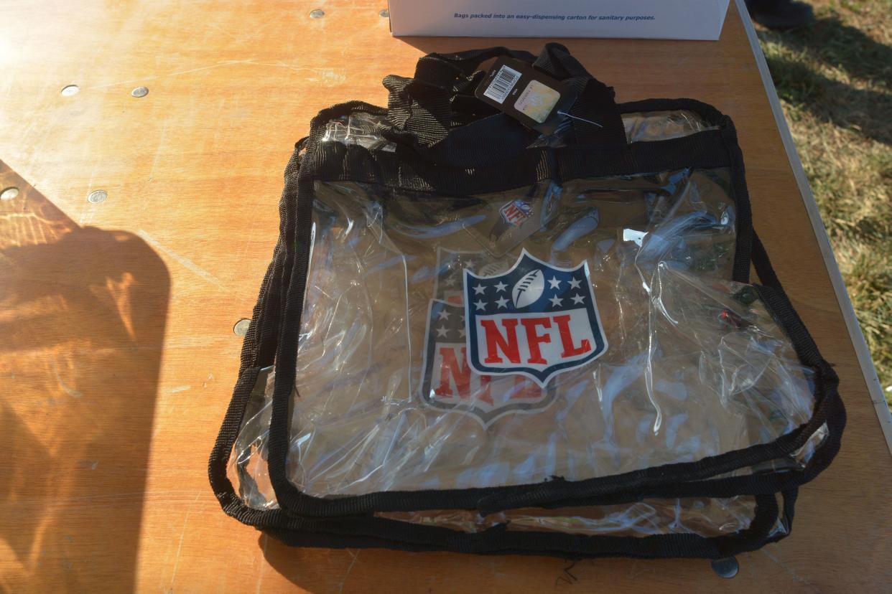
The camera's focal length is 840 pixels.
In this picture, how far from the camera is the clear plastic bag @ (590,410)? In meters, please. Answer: About 0.467 meters.
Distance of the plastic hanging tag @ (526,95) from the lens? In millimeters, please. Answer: About 530 millimeters.
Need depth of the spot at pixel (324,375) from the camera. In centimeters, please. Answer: About 47.3 centimeters.
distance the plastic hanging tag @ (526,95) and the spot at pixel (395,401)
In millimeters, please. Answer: About 210 millimeters.
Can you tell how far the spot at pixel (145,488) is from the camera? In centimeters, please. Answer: About 47.0 centimeters.
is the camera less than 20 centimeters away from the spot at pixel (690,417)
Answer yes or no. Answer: No.
